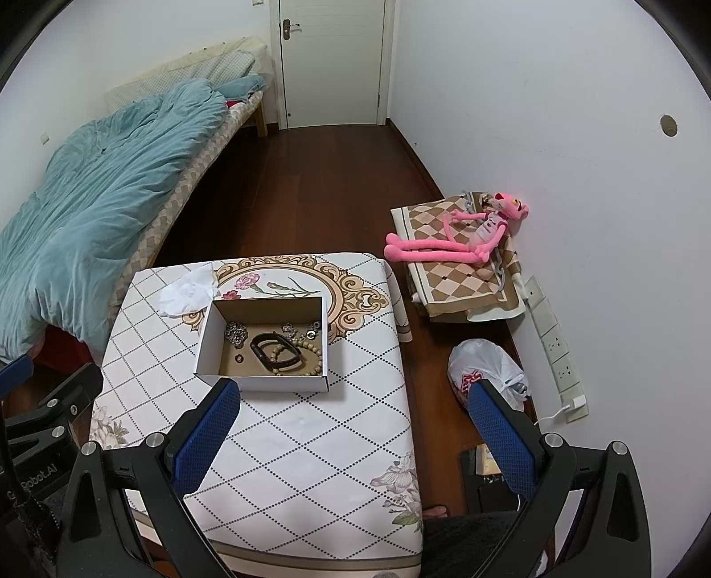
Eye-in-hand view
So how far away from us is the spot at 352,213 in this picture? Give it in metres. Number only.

1.326

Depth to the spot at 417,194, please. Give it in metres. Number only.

1.467

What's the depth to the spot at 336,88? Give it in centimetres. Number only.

183.8

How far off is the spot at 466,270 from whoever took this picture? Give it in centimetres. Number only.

82.7

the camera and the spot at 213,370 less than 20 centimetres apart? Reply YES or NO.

NO

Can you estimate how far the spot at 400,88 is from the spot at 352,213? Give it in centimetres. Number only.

123.0

